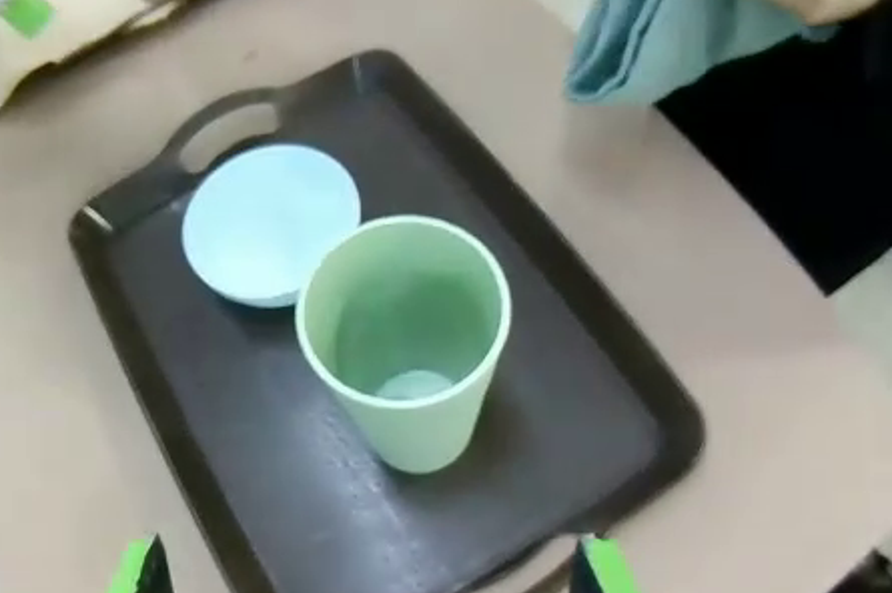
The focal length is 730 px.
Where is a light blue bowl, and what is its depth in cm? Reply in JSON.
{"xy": [279, 205], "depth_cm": 45.3}
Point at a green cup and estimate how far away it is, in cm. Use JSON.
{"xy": [403, 311], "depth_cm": 38.0}
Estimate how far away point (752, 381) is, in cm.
42.9
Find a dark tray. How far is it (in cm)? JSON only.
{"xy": [349, 555], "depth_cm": 41.6}
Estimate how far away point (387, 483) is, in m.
0.430
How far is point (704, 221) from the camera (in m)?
0.477
